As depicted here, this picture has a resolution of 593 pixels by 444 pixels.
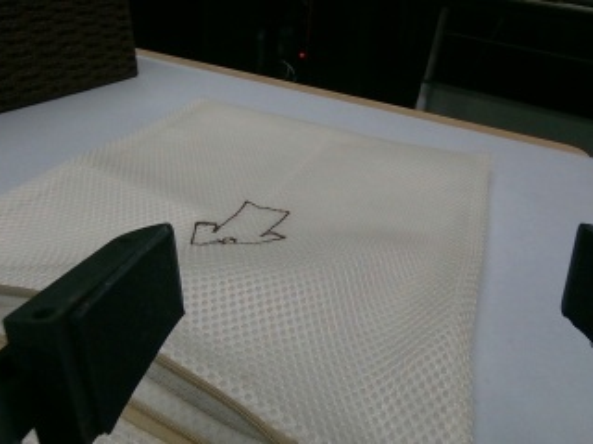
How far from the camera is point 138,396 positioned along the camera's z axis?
15.4cm

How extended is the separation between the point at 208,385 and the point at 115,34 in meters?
0.440

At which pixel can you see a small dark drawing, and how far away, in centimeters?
(241, 224), 25.7 centimeters

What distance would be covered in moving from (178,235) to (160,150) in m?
0.116

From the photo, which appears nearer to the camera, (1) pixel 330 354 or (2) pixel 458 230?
(1) pixel 330 354

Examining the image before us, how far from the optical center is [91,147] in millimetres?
346

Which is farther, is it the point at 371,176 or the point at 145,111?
the point at 145,111

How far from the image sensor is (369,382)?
0.161 m

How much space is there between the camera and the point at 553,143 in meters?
0.425

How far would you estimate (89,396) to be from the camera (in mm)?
64

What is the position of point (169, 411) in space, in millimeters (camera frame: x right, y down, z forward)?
(-45, 69, 150)

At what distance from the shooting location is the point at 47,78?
411mm

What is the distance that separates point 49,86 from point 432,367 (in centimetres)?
43.4

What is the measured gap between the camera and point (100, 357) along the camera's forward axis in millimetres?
67

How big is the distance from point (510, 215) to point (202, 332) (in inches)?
9.31

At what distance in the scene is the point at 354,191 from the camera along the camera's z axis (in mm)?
297

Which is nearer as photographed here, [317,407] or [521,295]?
[317,407]

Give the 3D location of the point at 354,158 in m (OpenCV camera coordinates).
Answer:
(0.050, -0.054, 0.338)
